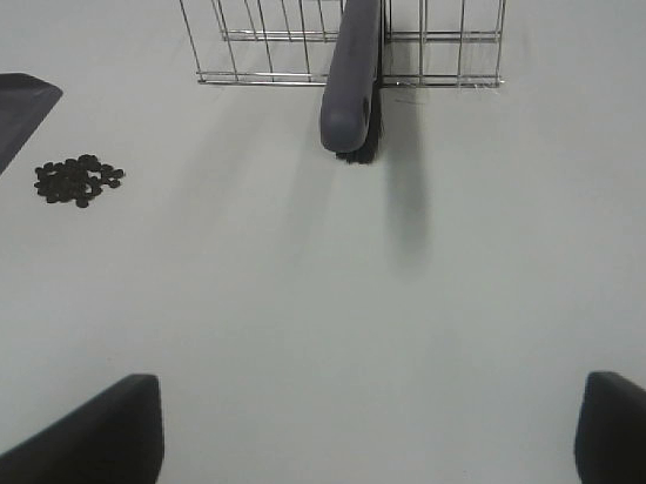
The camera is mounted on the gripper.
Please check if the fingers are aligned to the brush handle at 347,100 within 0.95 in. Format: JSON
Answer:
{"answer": false}
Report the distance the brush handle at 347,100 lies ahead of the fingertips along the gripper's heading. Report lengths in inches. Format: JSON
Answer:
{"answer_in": 10}
